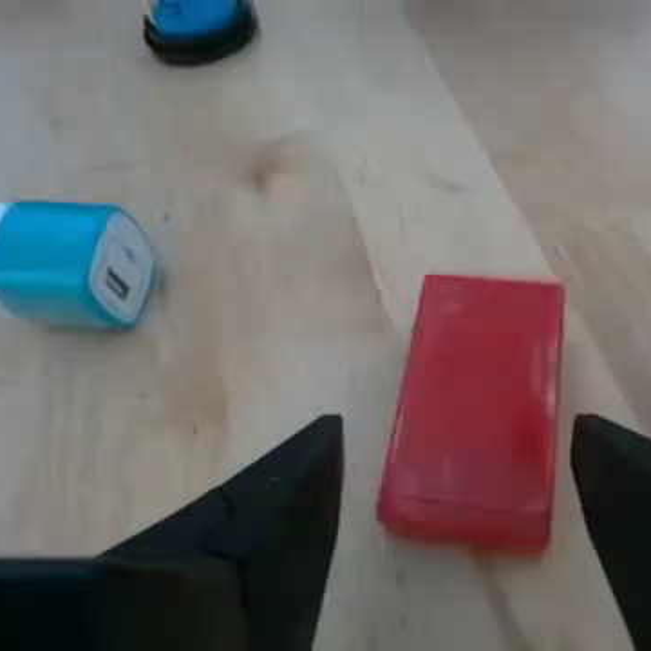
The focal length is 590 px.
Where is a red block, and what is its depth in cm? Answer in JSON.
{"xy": [465, 489], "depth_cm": 10.8}
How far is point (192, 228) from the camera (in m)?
0.173
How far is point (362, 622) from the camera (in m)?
0.114
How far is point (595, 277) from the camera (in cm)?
15.1
